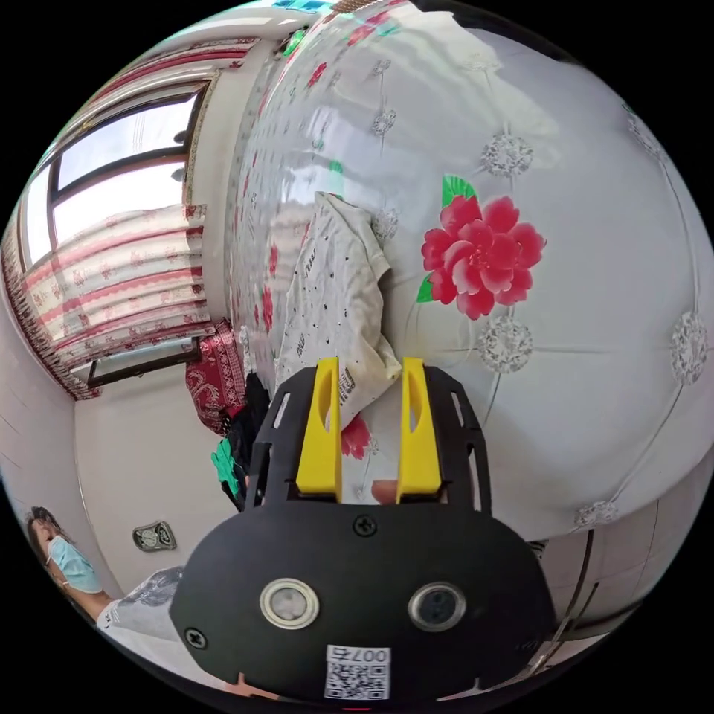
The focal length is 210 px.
Along the viewing direction, how far away is pixel <499, 488>? Give it in centimeters. Return JSON.

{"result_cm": 13.2}

Along the viewing direction, how far away is pixel <290, 214>? Give it in centimeters. Return JSON.

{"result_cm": 36.2}

Along the viewing direction, how far away is pixel <218, 354>? Give it in centimeters. Return JSON.

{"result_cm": 211.9}

Along the viewing direction, how far away is pixel <219, 212>? Give it in centimeters. Return JSON.

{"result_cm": 130.8}

Along the viewing direction, how far away is pixel <262, 288>? Give it in centimeters. Return JSON.

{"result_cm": 63.8}

Along the viewing direction, how far away is pixel <494, 218>? Give it in centimeters. Return JSON.

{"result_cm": 10.0}

How far is pixel <266, 378> from where the picture was taken? Give it in centimeters. Return JSON.

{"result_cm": 84.0}

Distance of pixel <290, 214> relative to pixel <494, 218>? Give it in centimeters. Return JSON.

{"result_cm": 41.4}

